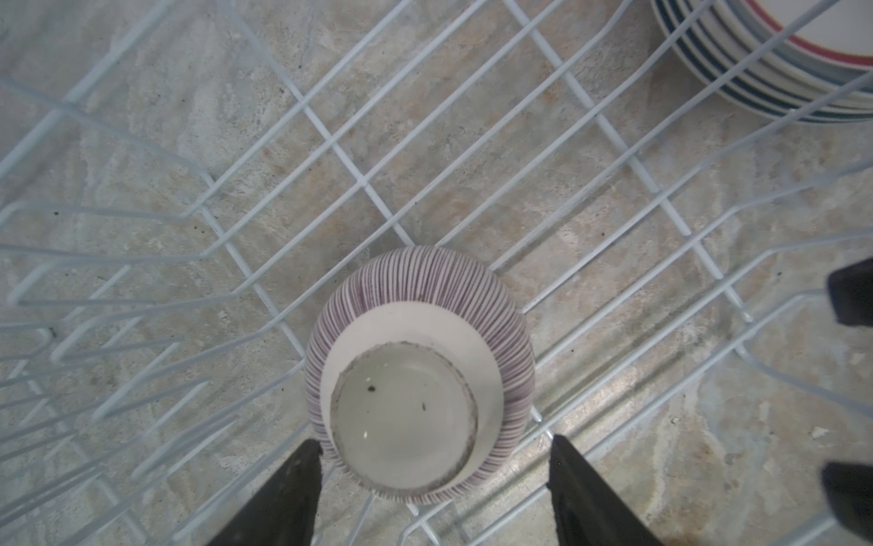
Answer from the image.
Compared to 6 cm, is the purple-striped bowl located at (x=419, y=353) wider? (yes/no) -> Yes.
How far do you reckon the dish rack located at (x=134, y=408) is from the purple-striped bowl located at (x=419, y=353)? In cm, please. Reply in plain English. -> That's roughly 22.7 cm.
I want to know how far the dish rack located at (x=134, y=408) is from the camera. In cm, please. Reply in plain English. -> About 20.4 cm from the camera.
